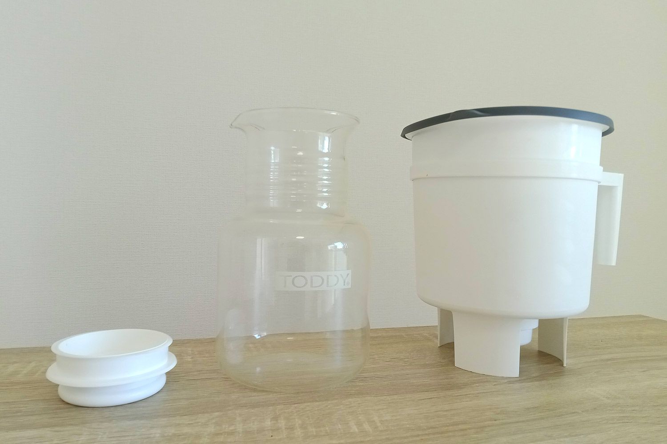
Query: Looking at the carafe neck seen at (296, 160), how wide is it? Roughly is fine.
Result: 105 millimeters.
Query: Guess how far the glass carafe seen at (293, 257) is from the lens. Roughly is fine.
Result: 533 millimeters.
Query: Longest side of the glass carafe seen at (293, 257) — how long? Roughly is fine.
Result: 239 millimeters.
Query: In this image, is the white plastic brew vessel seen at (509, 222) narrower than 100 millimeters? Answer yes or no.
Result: No.
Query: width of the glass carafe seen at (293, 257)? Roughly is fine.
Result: 128 millimeters.
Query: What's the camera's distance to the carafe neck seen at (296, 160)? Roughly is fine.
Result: 533 millimeters.
